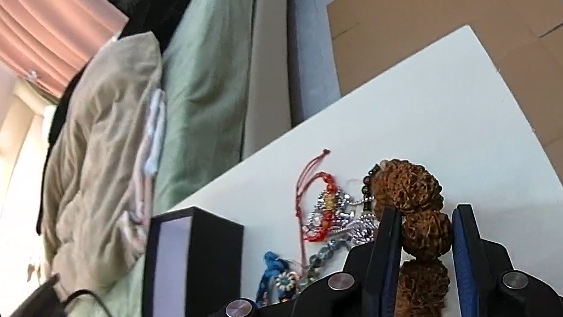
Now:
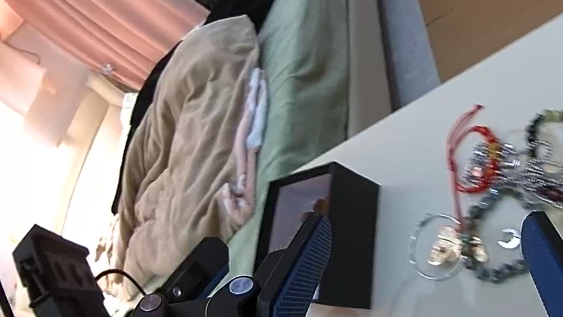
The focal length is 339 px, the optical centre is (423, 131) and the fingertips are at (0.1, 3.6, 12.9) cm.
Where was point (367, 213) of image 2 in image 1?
[230, 255]
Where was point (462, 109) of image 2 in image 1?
[312, 154]
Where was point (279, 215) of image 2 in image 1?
[161, 251]
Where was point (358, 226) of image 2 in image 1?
[221, 266]
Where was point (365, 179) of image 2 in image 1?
[228, 222]
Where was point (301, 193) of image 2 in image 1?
[177, 231]
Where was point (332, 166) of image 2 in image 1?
[192, 211]
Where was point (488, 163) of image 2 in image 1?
[327, 214]
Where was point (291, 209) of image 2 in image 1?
[170, 246]
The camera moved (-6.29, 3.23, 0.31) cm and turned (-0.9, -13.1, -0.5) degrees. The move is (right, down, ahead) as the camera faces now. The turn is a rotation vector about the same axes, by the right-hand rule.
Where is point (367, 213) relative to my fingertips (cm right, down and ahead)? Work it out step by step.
Match in image 1: (230, 255)
Lens distortion: too large to triangulate
Estimated depth ≈ 28.1 cm
Right of the camera ≈ -4.9 cm
Down from the camera ≈ 7.0 cm
Offset = (right, down, depth) - fingertips = (-4.9, 7.0, 28.1) - (0.1, 3.6, 12.9) = (-5.0, 3.4, 15.2) cm
Between the fingers? no
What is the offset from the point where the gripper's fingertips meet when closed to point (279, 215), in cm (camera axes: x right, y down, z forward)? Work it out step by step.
Match in image 1: (161, 251)
Lens distortion: too large to triangulate
Estimated depth ≈ 31.1 cm
Right of the camera ≈ -14.5 cm
Down from the camera ≈ 8.4 cm
Offset = (right, down, depth) - fingertips = (-14.5, 8.4, 31.1) - (0.1, 3.6, 12.9) = (-14.6, 4.8, 18.2) cm
Between the fingers? no
